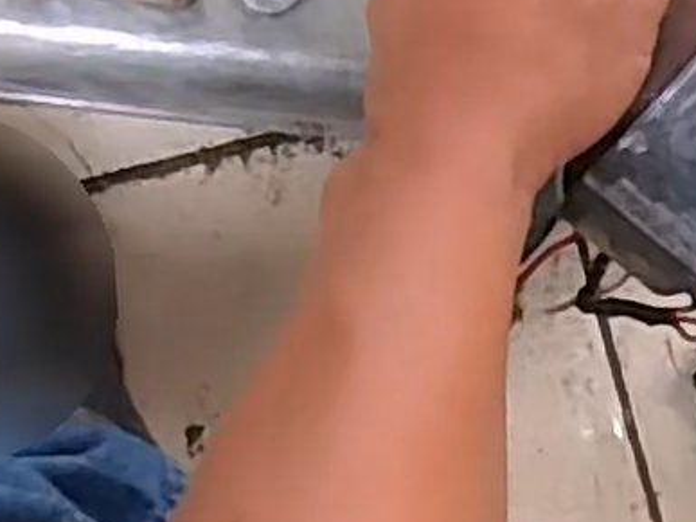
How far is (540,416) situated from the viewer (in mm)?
579

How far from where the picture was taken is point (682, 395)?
57.5 centimetres

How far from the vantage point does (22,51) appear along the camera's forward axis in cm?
50.7

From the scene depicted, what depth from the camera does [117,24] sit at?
497mm

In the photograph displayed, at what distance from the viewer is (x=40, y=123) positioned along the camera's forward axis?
0.59m

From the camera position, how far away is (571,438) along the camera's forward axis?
1.902 feet

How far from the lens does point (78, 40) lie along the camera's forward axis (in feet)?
1.64

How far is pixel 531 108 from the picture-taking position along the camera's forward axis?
30.1 centimetres

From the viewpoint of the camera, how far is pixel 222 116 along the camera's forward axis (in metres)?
0.58
